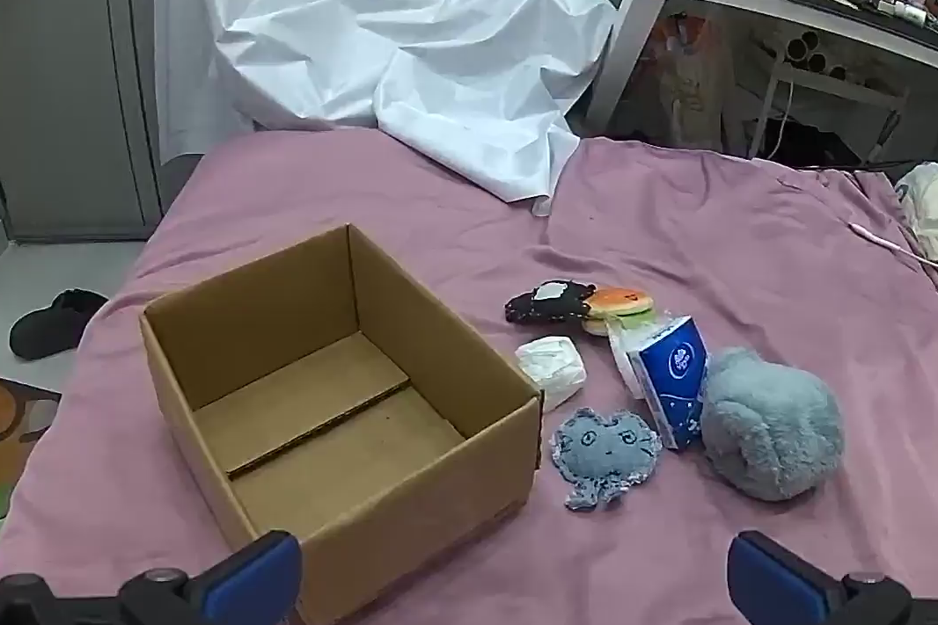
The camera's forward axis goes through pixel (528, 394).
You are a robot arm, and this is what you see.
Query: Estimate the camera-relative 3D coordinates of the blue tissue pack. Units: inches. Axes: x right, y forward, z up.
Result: (3.7, 15.7, 0.4)
